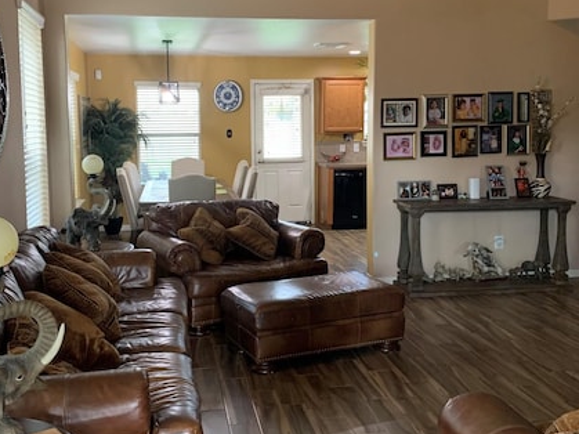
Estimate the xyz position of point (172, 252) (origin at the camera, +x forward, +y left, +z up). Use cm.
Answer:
(487, 87, -26)

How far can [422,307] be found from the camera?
5520 mm

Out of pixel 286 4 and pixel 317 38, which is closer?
pixel 286 4

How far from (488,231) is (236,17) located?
3.03 metres

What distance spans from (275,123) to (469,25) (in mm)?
4017

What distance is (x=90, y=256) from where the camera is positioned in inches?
153

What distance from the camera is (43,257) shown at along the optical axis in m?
3.51

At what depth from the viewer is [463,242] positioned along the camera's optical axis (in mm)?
6224

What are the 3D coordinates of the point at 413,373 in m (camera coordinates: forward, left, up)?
(4.04, -0.75, -0.94)

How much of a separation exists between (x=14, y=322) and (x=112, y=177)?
5718 millimetres

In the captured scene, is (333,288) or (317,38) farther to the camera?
(317,38)

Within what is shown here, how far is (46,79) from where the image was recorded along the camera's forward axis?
5.26 metres

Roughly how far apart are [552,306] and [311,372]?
8.26 feet

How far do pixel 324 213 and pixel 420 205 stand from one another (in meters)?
3.84

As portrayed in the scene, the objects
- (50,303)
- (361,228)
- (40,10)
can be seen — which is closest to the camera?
(50,303)

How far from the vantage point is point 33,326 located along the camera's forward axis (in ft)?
8.17

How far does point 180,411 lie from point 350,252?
5.52 meters

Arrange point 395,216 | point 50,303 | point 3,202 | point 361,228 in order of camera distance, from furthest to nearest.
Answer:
1. point 361,228
2. point 395,216
3. point 3,202
4. point 50,303

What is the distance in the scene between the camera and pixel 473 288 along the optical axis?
19.5 ft

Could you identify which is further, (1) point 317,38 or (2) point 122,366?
(1) point 317,38

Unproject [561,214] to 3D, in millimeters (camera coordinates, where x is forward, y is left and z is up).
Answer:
(6049, -2459, 23)

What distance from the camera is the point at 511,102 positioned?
6.11m

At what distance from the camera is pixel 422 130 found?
236 inches
